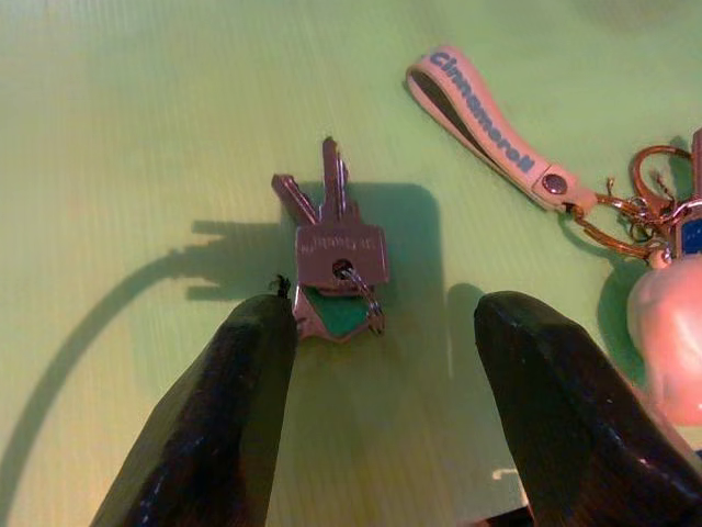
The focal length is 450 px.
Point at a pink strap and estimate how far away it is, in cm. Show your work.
Position in the image: (444, 82)
Edges: (421, 58), (564, 209)
Span in the image = √((564 − 421)² + (209 − 58)²) = 208 px
Actual span ≈ 6.6 cm
Distance = focal length × actual span / span in the image = 450 × 6.6 / 208 = 14.3 cm
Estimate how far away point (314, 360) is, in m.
0.125
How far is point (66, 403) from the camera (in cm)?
12.1
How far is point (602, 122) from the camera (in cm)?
16.0
